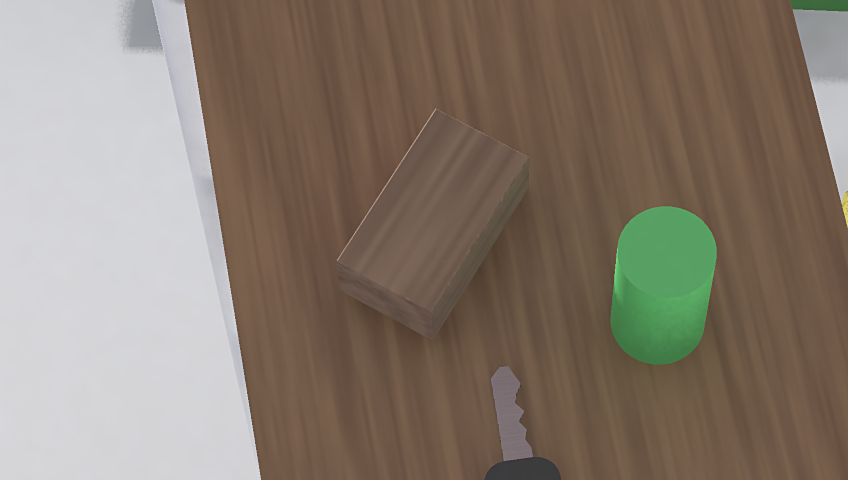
The distance from the camera to the cylinder at pixel 662,284 is 80 centimetres.
Relative to the camera, pixel 830,0 sits at a depth of 144 centimetres.
From the lens, the block at pixel 433,224 is about 84 centimetres away.
Pixel 150,31 sits 157 centimetres from the camera.
A string stretched from the block at pixel 433,224 to the cylinder at pixel 662,284 would measure 8 centimetres.
The range from the camera to pixel 394,20 is 90 centimetres.
From the viewpoint of this photo, pixel 601,307 is 86 centimetres away.
